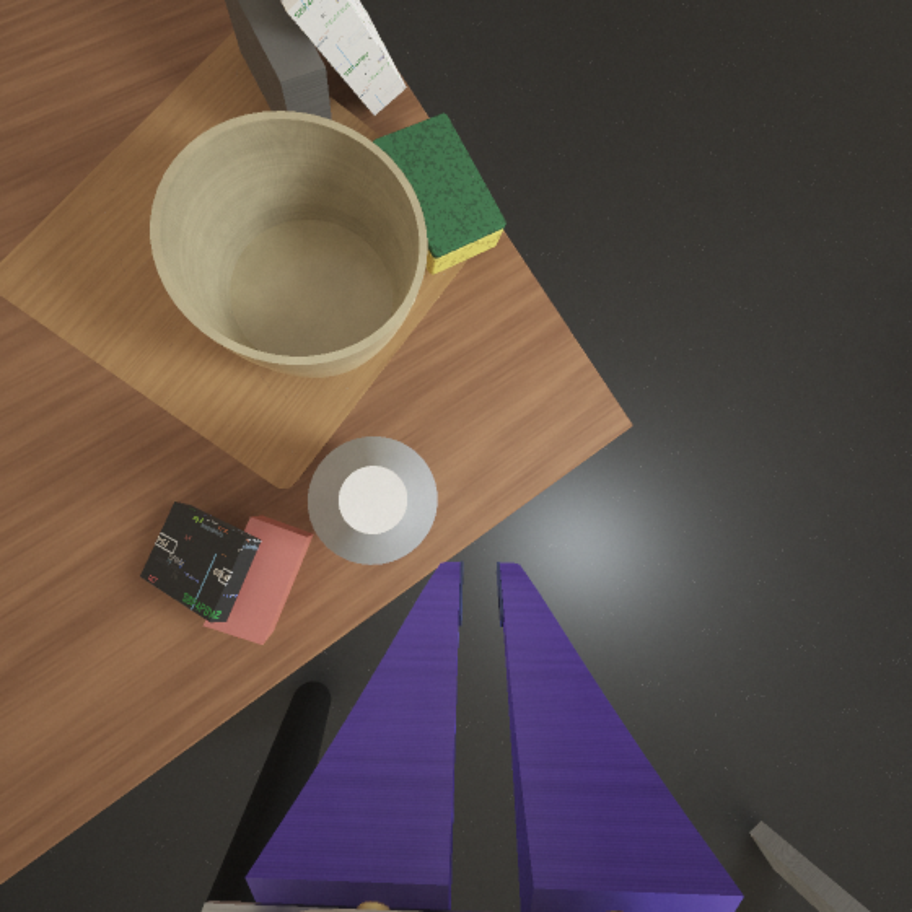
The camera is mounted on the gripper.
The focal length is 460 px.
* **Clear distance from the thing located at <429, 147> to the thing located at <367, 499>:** 5.9 in
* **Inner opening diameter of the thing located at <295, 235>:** 5.7 in
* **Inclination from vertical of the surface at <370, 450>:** 36 degrees
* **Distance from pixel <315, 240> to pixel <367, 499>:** 9.7 in
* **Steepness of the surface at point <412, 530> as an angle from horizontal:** 54 degrees
